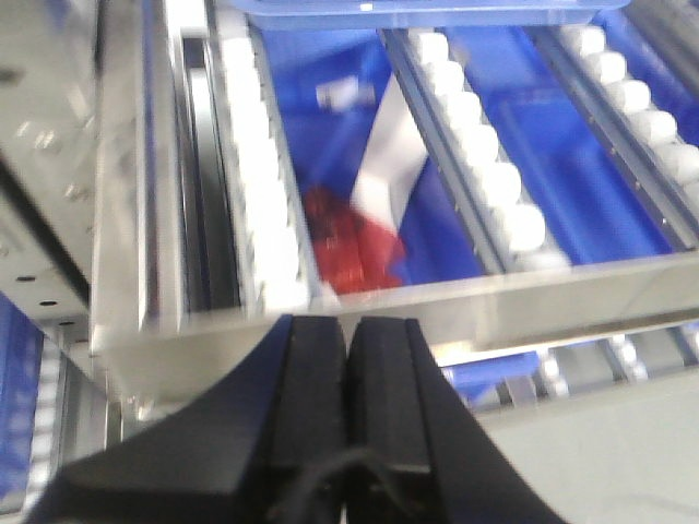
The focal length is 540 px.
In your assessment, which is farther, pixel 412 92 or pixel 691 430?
pixel 691 430

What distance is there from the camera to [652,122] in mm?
384

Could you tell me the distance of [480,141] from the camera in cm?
35.6

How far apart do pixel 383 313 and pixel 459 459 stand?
192 mm

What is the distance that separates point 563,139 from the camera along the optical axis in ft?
3.105

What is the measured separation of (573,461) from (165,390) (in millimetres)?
1009

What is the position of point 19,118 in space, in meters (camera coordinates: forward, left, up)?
(0.265, 0.154, 0.058)

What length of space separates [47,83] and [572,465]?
110.4cm

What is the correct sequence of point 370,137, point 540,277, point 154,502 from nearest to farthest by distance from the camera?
point 154,502
point 540,277
point 370,137

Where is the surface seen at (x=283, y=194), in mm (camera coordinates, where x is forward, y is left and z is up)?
(304, 30, 24)

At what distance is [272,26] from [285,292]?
0.737ft

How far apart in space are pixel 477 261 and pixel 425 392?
241 mm

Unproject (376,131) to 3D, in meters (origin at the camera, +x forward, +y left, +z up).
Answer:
(0.896, -0.067, 0.177)

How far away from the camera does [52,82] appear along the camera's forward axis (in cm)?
25.7

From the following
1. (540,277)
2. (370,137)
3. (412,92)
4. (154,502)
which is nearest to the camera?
(154,502)

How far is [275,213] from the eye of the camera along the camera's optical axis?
0.297 meters

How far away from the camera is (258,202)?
0.980 feet

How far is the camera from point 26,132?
10.84 inches

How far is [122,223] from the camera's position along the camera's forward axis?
10.39 inches

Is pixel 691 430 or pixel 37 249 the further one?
pixel 691 430

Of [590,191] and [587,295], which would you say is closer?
[587,295]

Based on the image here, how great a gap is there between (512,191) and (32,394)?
71.9cm

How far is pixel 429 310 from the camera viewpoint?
27.9 centimetres
